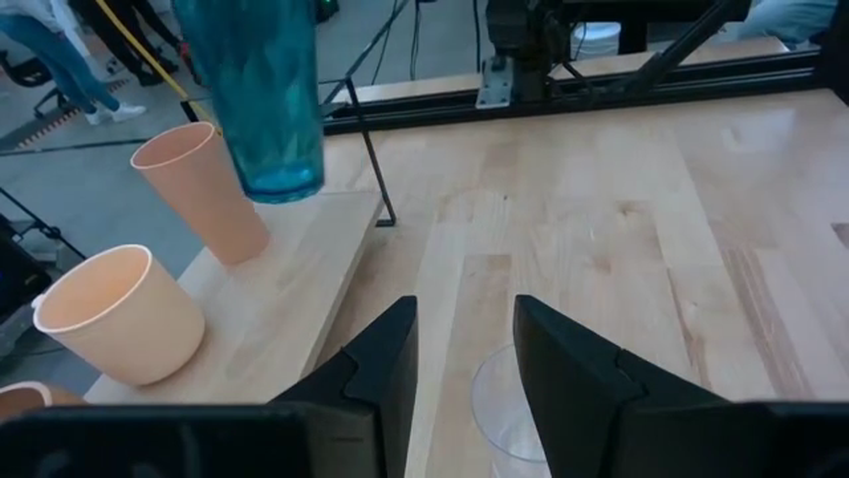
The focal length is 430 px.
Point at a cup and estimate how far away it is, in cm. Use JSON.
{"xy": [116, 311], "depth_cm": 29.4}
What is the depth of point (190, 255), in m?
2.067
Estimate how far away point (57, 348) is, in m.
1.717
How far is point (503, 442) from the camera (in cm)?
30.5
